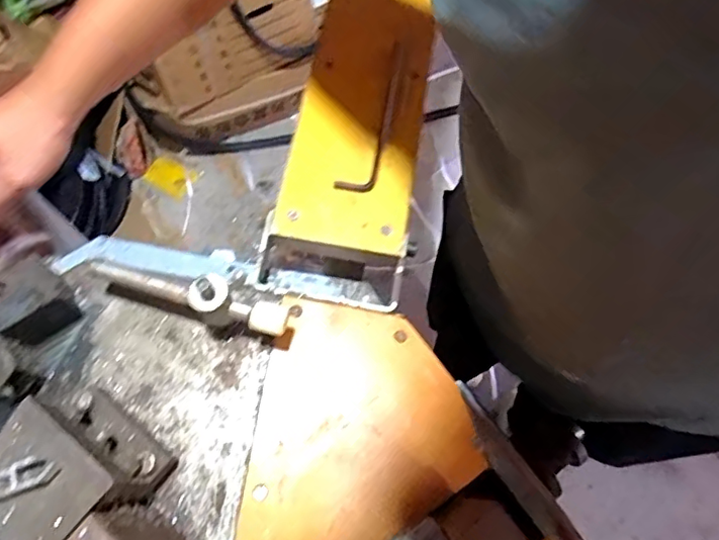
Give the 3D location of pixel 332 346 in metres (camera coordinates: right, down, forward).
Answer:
(-0.023, 0.065, 0.486)

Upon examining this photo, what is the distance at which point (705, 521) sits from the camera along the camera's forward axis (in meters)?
1.463

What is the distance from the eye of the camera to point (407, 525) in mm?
432

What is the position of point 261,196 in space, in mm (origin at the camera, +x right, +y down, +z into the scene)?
(-276, -206, 1600)

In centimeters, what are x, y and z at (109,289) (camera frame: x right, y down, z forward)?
(-21.7, 1.7, 49.2)

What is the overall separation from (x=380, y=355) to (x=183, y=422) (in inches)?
6.64

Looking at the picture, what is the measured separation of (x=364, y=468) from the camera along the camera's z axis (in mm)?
450

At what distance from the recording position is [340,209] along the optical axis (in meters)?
0.523

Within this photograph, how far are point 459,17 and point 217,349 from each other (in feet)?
1.081

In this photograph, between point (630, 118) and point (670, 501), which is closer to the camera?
point (630, 118)

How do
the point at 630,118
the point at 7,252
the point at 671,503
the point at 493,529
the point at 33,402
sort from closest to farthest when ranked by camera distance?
the point at 630,118 → the point at 493,529 → the point at 33,402 → the point at 7,252 → the point at 671,503

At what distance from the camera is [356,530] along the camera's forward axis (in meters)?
0.432

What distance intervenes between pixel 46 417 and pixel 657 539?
1.551 m

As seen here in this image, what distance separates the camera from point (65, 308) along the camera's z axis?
19.33 inches

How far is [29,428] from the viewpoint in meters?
0.360

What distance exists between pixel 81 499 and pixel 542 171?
1.067 ft

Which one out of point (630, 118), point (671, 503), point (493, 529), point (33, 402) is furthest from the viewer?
point (671, 503)

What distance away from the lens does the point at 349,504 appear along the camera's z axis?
1.440 feet

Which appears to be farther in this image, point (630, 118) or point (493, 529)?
point (493, 529)

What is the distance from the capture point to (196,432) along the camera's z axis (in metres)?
0.454

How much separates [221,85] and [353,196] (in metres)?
1.030

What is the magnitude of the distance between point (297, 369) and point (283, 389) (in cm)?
2.0

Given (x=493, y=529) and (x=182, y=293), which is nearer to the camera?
(x=493, y=529)
